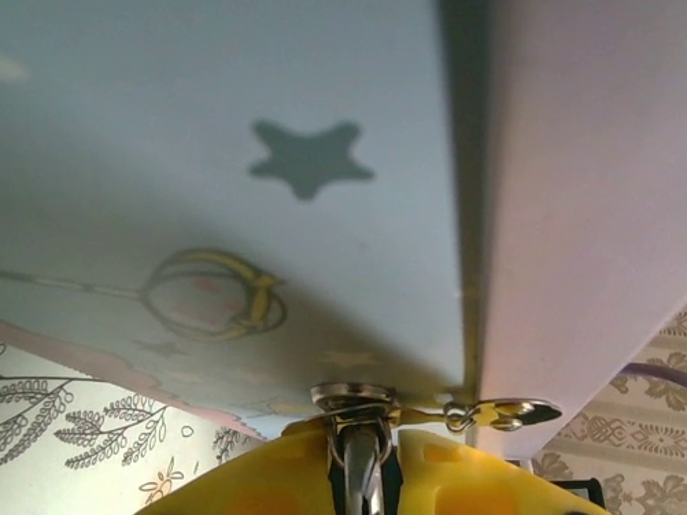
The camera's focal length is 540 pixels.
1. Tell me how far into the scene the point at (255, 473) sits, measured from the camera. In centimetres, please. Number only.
7.4
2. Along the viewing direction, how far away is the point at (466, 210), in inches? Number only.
1.8
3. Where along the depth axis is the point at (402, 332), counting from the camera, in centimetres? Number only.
6.4
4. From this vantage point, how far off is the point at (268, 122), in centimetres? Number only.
3.9
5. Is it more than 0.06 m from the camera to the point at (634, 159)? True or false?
false
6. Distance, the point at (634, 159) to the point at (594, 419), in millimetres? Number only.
688
